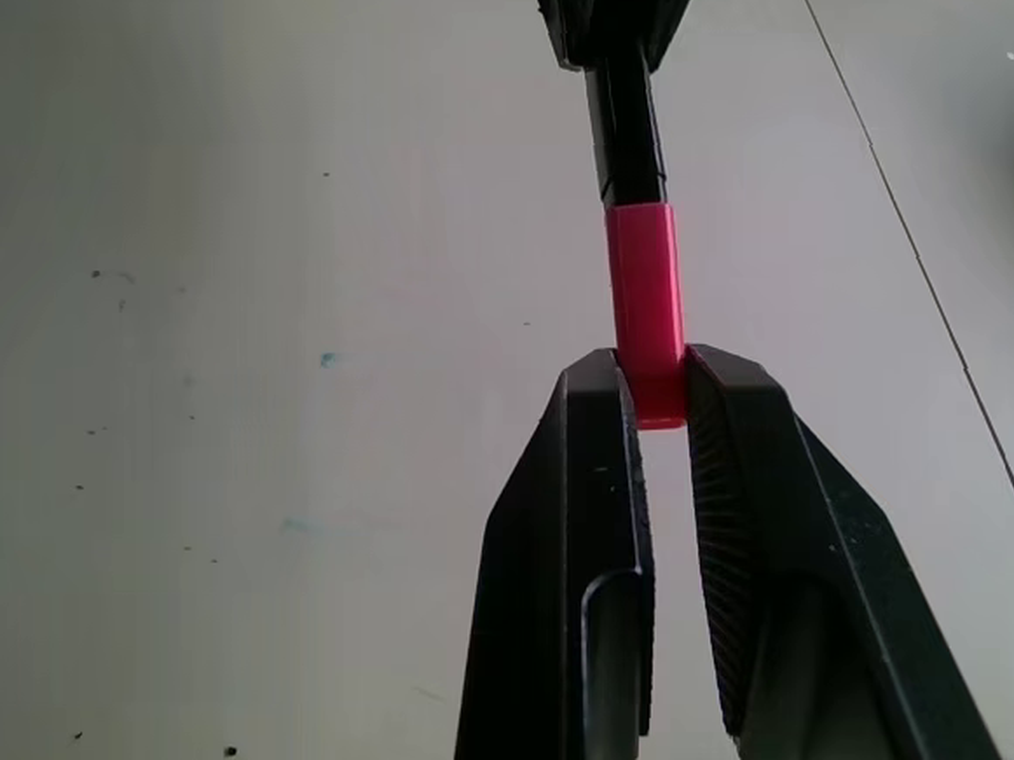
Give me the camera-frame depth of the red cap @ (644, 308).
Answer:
Approximately 0.099 metres.
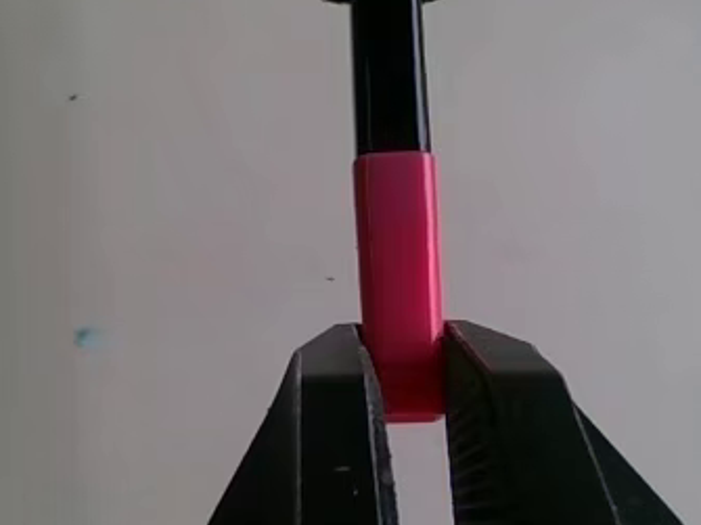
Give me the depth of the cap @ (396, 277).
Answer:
Approximately 0.099 metres.
